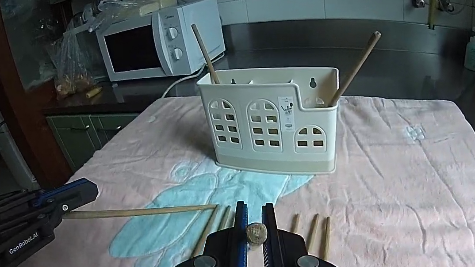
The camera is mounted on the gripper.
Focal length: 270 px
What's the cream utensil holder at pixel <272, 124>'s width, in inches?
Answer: 7.4 inches or so.
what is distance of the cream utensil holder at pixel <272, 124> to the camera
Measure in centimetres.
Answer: That's 36.9 centimetres.
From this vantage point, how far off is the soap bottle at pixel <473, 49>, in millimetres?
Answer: That's 692 millimetres.
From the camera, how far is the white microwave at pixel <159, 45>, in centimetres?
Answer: Estimated at 85.5 centimetres.
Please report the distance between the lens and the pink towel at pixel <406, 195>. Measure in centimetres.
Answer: Close to 32.5 centimetres.
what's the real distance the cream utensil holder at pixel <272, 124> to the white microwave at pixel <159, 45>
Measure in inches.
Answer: Roughly 26.4 inches in a straight line.
